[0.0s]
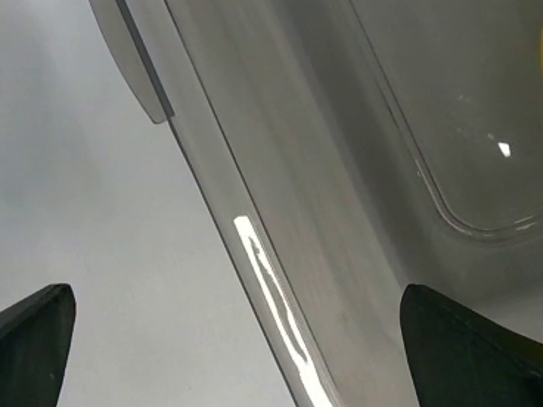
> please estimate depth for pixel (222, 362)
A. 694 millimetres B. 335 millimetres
B
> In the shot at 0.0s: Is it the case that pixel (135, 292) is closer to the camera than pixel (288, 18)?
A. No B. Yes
A
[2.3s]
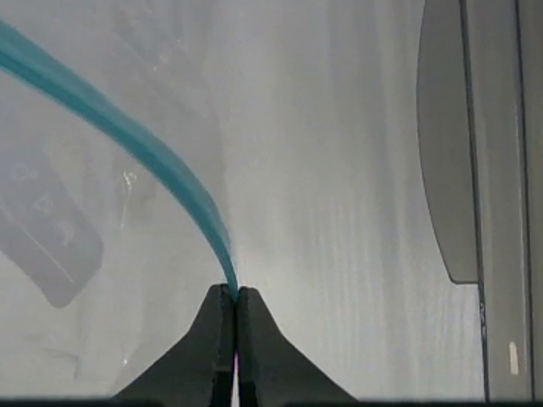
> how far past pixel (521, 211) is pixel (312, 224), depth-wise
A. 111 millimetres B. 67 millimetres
A
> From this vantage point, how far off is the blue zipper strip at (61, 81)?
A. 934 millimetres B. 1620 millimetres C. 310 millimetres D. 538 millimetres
C
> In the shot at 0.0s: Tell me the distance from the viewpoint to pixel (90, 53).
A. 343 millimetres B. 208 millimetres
A
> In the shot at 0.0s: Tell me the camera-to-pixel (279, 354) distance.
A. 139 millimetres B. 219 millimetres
B
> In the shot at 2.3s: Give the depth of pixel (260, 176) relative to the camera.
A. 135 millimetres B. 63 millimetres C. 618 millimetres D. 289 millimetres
D
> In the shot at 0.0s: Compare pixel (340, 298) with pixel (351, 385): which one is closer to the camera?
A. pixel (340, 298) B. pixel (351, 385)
B
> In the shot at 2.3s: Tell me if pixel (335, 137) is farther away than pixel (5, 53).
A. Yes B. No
B
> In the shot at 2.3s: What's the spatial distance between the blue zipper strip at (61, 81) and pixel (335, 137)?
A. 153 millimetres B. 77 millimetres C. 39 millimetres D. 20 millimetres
A
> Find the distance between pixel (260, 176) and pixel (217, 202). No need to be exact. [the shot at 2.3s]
28 millimetres
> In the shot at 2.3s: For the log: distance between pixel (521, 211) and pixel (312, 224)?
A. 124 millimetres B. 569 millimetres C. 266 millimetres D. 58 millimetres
A
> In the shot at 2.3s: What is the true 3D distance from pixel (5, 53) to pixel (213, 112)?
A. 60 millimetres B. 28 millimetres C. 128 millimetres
C
